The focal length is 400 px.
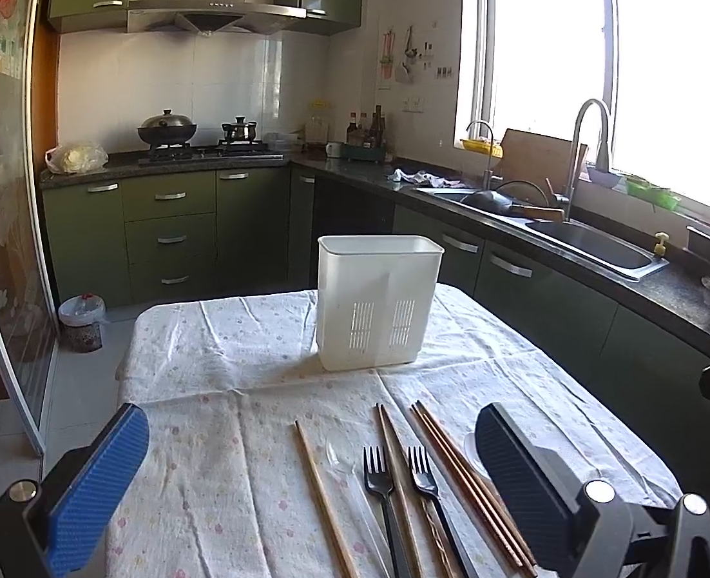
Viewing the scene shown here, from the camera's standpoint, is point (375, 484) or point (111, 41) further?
point (111, 41)

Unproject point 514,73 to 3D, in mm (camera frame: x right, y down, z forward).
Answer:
(743, -961, 1501)

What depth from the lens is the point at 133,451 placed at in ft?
0.309

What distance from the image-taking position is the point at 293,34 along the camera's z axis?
2196 mm

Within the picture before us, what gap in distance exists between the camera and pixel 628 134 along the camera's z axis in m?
1.136

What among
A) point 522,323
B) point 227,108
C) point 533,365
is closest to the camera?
point 533,365

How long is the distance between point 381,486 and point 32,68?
6.939 feet

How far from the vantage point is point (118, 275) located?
173.1 cm

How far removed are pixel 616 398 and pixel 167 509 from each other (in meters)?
0.851

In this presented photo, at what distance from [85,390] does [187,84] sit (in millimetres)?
1791

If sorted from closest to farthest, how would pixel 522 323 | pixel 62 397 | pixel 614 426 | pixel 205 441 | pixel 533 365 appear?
1. pixel 205 441
2. pixel 614 426
3. pixel 533 365
4. pixel 522 323
5. pixel 62 397

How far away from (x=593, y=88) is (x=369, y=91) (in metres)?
1.336

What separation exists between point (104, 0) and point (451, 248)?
77.09 inches

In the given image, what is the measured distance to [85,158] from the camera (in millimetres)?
1483

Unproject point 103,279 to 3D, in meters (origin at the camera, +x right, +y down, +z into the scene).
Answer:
(-1.245, -0.053, 1.691)

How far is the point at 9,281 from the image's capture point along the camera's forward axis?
97.3 cm

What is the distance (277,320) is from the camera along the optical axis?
0.595 metres

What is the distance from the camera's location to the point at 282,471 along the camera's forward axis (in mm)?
335

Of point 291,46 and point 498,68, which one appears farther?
point 291,46

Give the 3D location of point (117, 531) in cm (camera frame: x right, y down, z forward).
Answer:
(-18.9, 20.0, 23.7)

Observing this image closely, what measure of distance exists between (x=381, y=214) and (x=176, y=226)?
3.459ft

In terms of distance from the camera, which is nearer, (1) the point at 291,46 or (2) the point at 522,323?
(2) the point at 522,323

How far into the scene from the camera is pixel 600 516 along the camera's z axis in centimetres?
6.0
